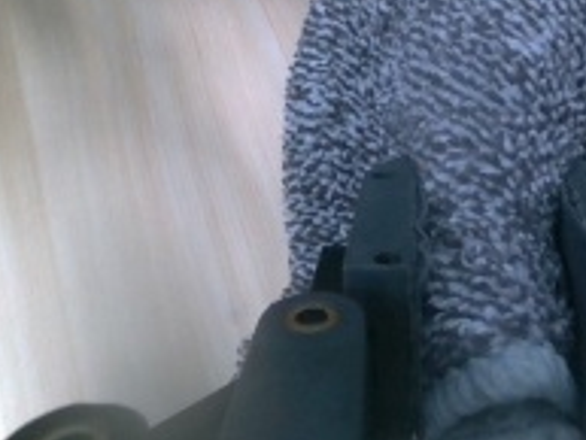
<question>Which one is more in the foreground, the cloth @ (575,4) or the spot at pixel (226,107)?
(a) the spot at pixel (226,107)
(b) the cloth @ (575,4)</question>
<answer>b</answer>
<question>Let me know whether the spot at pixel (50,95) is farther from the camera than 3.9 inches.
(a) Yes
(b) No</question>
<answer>a</answer>
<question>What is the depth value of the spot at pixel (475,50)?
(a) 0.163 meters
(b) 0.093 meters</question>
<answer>b</answer>
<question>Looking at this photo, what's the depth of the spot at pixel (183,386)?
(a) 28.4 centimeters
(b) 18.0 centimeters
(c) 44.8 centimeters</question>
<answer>b</answer>
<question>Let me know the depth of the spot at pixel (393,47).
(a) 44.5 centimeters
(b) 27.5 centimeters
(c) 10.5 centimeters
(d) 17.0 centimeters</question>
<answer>c</answer>
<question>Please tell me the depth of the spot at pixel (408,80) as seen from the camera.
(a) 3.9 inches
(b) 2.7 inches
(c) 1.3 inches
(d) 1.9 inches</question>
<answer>a</answer>
